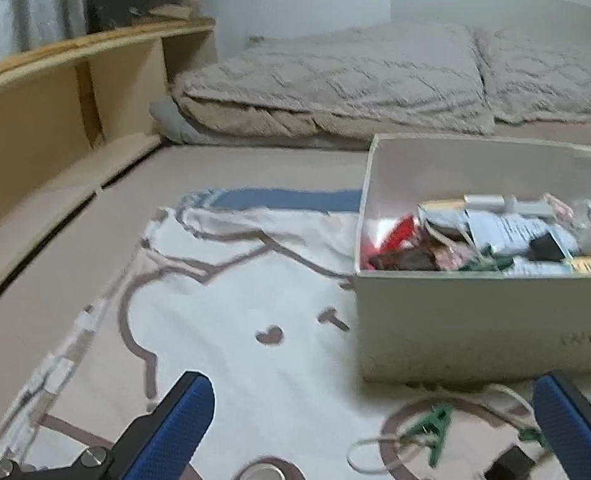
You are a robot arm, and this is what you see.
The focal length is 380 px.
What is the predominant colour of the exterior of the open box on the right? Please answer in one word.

White

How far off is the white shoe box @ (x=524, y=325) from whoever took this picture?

8.6 in.

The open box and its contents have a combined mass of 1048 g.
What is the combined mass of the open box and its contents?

It is 1048 g.

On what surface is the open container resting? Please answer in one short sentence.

It is resting on a pale cloth with a brown pattern.

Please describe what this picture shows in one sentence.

The picture shows an open box filled with assorted small items on a patterned cloth, with a few small objects in front of it, a quilted cover behind it and gripper fingers at the lower edge.

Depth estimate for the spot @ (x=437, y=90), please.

28.8 in.

